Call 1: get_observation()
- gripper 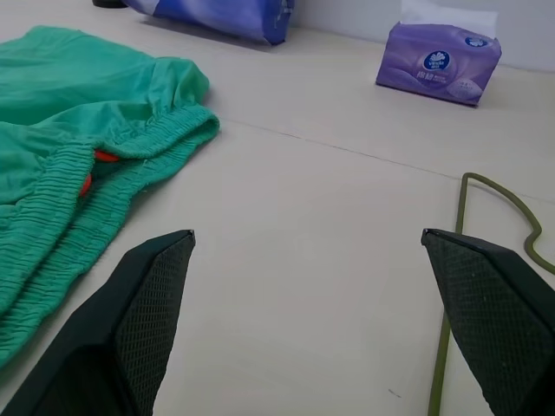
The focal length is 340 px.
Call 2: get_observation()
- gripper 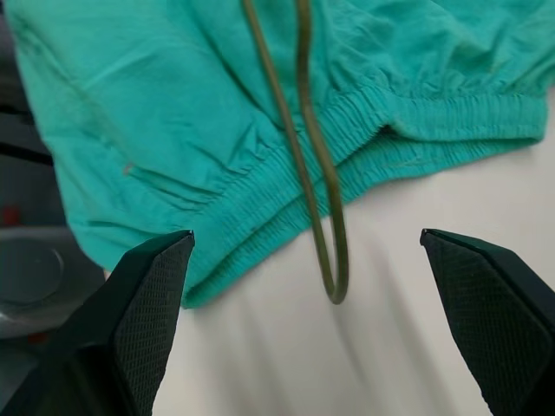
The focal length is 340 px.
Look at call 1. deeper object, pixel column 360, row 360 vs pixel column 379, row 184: pixel column 379, row 184
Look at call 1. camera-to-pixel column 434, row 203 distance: 236 mm
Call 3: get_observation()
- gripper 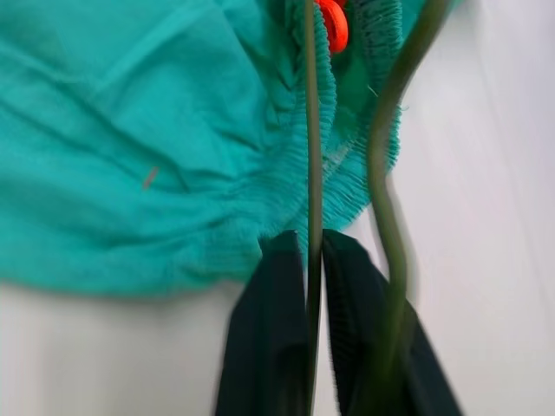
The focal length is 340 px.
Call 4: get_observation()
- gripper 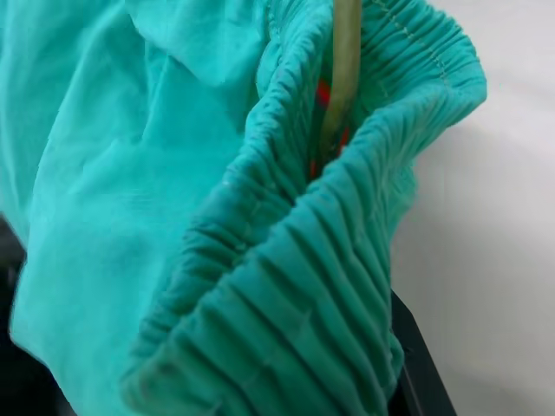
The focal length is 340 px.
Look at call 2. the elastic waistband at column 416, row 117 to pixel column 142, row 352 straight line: 156 mm
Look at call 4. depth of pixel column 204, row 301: 57 mm
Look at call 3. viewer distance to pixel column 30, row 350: 119 mm
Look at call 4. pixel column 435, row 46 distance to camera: 78 mm
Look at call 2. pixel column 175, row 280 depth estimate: 87 mm
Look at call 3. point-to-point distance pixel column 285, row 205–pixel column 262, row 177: 17 mm
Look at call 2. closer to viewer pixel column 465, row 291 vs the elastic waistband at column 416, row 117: pixel column 465, row 291
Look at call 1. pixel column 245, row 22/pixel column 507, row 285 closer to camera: pixel column 507, row 285
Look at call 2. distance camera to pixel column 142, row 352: 66 mm
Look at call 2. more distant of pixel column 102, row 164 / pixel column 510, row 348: pixel column 102, row 164
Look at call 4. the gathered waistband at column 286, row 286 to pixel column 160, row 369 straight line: 24 mm
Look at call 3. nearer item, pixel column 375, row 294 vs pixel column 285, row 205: pixel column 375, row 294
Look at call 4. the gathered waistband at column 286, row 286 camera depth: 59 mm
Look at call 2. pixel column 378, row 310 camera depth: 179 mm
